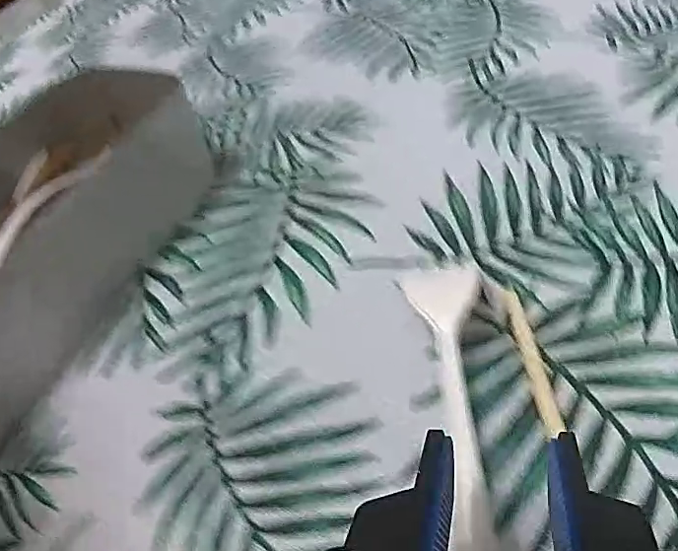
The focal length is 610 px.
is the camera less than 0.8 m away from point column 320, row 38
Yes.
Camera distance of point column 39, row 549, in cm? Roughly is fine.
About 17 cm.
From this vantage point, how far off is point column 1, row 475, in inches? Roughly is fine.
About 8 in.
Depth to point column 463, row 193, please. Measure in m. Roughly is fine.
That's 0.24 m.
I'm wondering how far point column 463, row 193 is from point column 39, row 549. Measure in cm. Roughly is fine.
Just about 21 cm.
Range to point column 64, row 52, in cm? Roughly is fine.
I'd estimate 52 cm.
